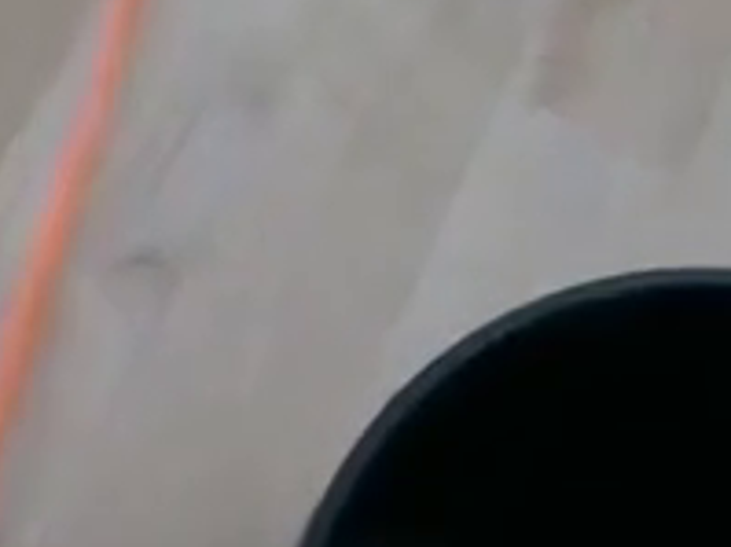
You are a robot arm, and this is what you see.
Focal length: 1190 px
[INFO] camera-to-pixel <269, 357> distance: 250 millimeters
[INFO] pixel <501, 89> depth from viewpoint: 293 millimeters
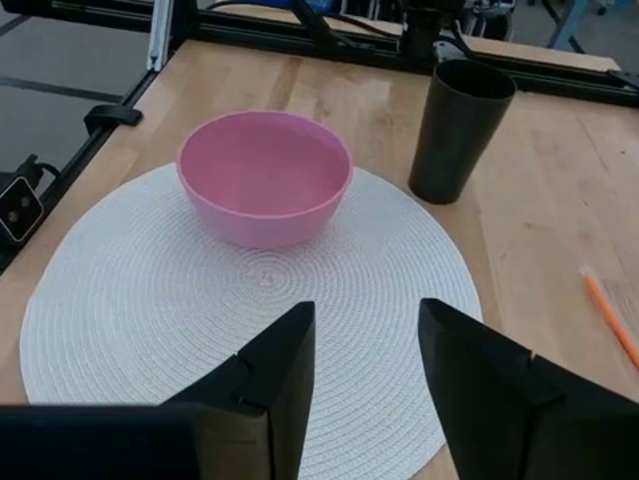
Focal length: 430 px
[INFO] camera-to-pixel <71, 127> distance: 1823 millimeters
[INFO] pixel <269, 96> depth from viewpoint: 575 millimeters
